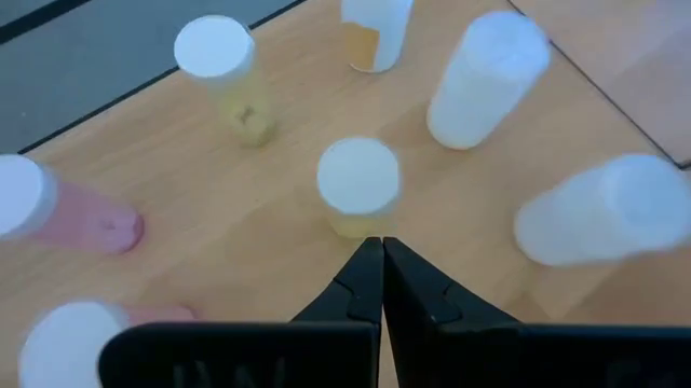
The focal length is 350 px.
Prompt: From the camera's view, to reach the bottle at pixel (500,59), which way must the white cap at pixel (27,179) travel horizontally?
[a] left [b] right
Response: b

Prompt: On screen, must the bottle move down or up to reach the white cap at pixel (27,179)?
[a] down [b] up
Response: a

